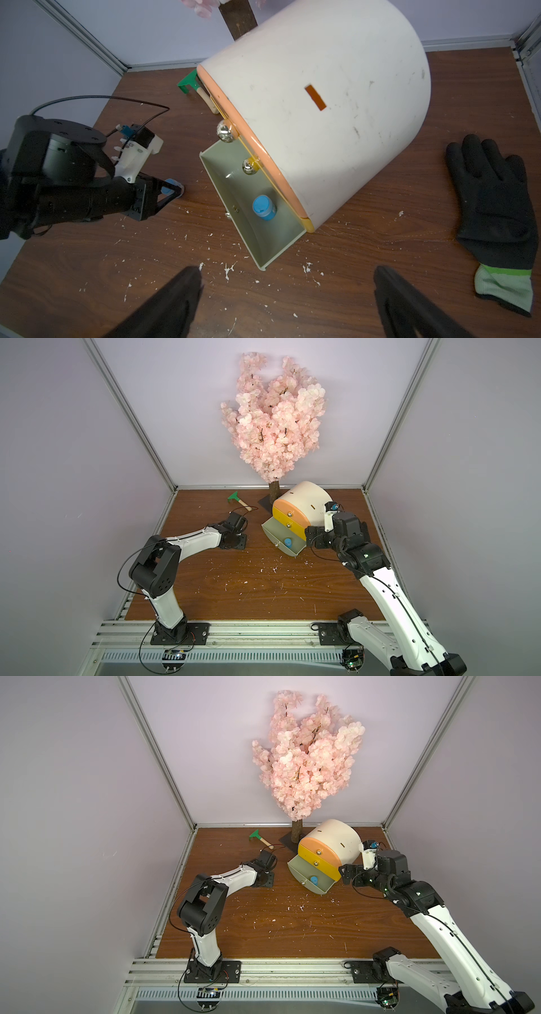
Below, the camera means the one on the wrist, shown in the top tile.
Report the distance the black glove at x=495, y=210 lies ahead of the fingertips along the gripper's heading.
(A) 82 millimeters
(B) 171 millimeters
(B)
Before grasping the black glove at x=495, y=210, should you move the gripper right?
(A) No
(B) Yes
(B)
